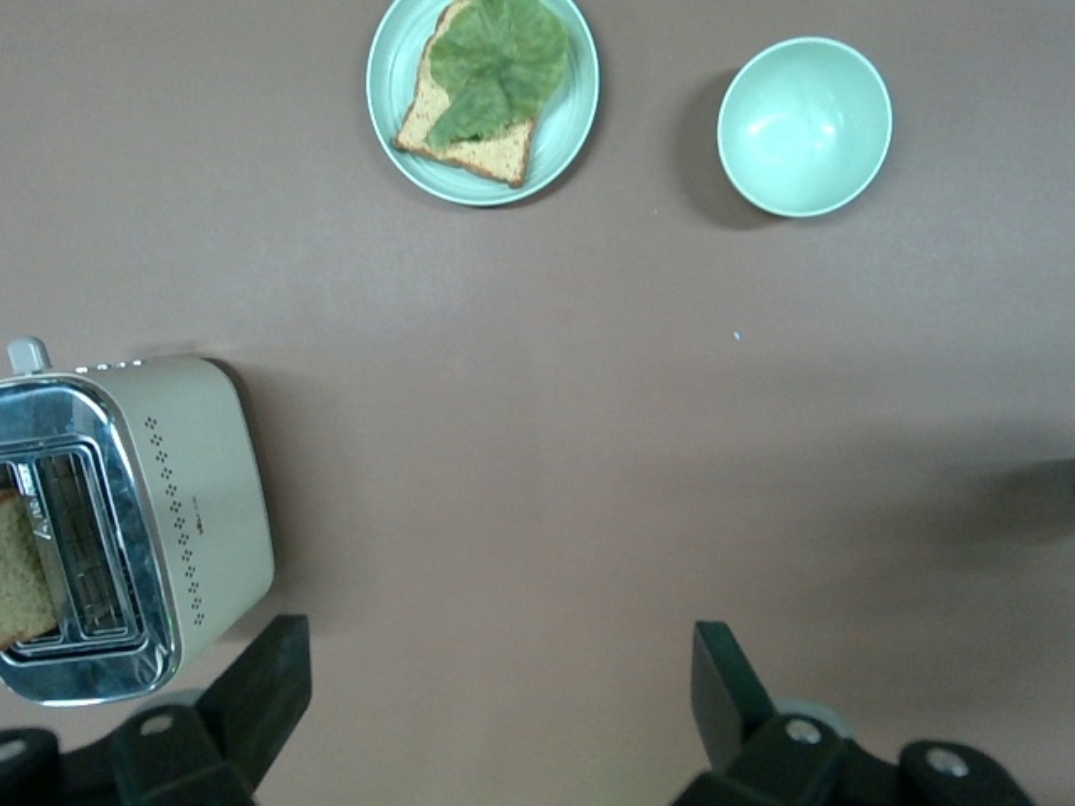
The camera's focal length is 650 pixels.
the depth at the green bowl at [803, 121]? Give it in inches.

21.5 in from the camera.

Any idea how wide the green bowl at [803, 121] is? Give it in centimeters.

Around 13.4 cm across.

